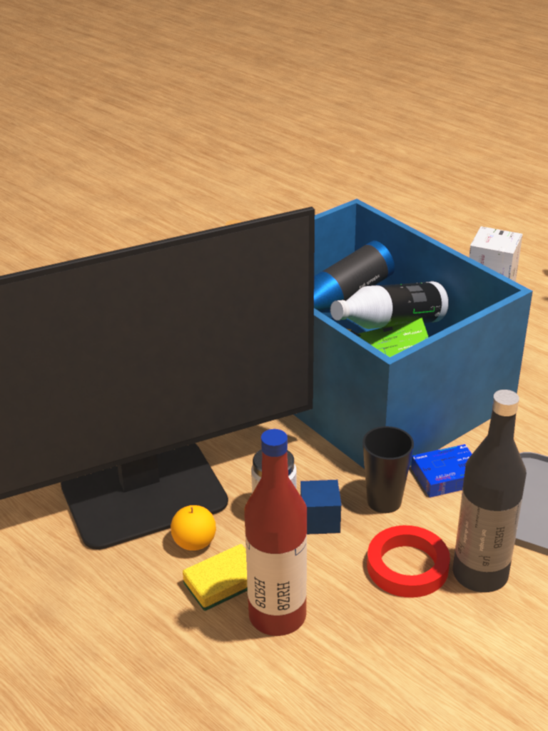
depth at the bottle located at (x=491, y=502) (meters): 1.30
the spot at (x=152, y=231) behind the block located at (x=322, y=506) (depth) (meters): 0.76
the spot at (x=503, y=538) depth from viewpoint (meters): 1.34
camera range to the monitor located at (x=152, y=367) (meters): 1.44
